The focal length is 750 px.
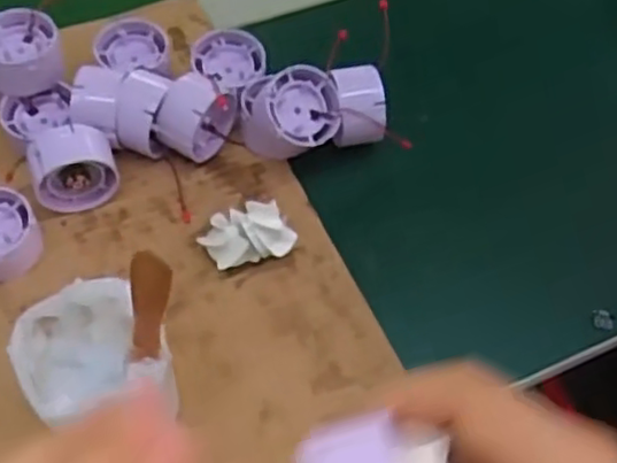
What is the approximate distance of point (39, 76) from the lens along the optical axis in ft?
1.427

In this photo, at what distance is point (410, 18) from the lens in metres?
0.499

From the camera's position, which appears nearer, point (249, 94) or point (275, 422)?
point (275, 422)

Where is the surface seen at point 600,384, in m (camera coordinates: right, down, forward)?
(0.244, 0.128, 0.633)

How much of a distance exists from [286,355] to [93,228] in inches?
5.33

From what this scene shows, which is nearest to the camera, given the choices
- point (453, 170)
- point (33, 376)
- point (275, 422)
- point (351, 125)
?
point (33, 376)

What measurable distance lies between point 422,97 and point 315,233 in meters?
0.118

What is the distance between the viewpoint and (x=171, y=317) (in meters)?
0.397

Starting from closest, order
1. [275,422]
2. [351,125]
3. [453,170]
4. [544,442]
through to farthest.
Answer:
[544,442], [275,422], [351,125], [453,170]

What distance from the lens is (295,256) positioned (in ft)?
1.395

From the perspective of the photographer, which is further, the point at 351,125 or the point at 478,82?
the point at 478,82

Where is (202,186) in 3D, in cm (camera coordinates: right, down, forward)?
(-6.3, -2.7, 44.5)

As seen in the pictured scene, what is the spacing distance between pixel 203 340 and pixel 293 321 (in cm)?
5.0

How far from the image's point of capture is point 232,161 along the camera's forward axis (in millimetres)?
455

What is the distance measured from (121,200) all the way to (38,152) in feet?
0.182

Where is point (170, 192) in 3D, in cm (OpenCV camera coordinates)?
(-8.2, -2.3, 44.1)

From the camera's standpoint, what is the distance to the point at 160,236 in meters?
0.425

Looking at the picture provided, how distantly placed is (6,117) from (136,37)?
0.097 m

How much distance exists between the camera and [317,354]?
395 mm

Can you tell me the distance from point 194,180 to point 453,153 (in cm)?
16.5

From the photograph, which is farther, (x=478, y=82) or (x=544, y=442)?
(x=478, y=82)

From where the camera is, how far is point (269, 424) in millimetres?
372

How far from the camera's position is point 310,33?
0.501m
